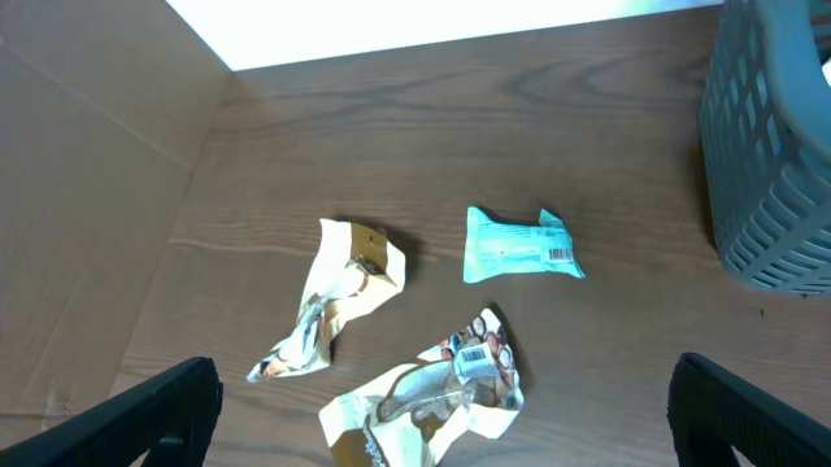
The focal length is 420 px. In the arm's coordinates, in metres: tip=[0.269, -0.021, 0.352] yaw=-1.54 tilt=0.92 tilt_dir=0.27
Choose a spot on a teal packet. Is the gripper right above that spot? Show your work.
Teal packet: at (509, 248)
Spot straight below the gripper: (524, 414)
Gap right in the image ≈ 0.002 m
Gap up in the image ≈ 0.160 m
Image right, in the arm's axes = (cos(yaw), sin(yaw)) = (cos(-1.54), sin(-1.54)) = (0.031, -1.000)
Image up, in the arm's axes = (-sin(yaw), cos(yaw)) = (1.000, 0.031)
Move = gap right * image right + gap up * image up = 0.002 * (0.031, -1.000) + 0.160 * (1.000, 0.031) = (0.160, 0.003) m
New position = tip + move = (0.269, -0.021) + (0.160, 0.003) = (0.429, -0.018) m
Length of the move = sqrt(0.160^2 + 0.003^2) = 0.160 m
Lined up (within 0.02 m)? 0.160 >= 0.02, so no
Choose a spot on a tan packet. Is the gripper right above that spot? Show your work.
Tan packet: at (356, 273)
Spot straight below the gripper: (524, 414)
Gap right in the image ≈ -0.169 m
Gap up in the image ≈ 0.147 m
Image right, in the arm's axes = (cos(yaw), sin(yaw)) = (cos(-1.54), sin(-1.54)) = (0.031, -1.000)
Image up, in the arm's axes = (-sin(yaw), cos(yaw)) = (1.000, 0.031)
Move = gap right * image right + gap up * image up = -0.169 * (0.031, -1.000) + 0.147 * (1.000, 0.031) = (0.142, 0.174) m
New position = tip + move = (0.269, -0.021) + (0.142, 0.174) = (0.411, 0.153) m
Length of the move = sqrt(0.142^2 + 0.174^2) = 0.225 m
Lined up (within 0.02 m)? 0.225 >= 0.02, so no
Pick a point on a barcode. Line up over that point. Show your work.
Barcode: at (474, 354)
Spot straight below the gripper: (524, 414)
Gap right in the image ≈ -0.045 m
Gap up in the image ≈ 0.058 m
Image right, in the arm's axes = (cos(yaw), sin(yaw)) = (cos(-1.54), sin(-1.54)) = (0.031, -1.000)
Image up, in the arm's axes = (-sin(yaw), cos(yaw)) = (1.000, 0.031)
Move = gap right * image right + gap up * image up = -0.045 * (0.031, -1.000) + 0.058 * (1.000, 0.031) = (0.057, 0.047) m
New position = tip + move = (0.269, -0.021) + (0.057, 0.047) = (0.326, 0.026) m
Length of the move = sqrt(0.057^2 + 0.047^2) = 0.074 m
Lined up before the move (within 0.02 m)? 0.074 >= 0.02, so no
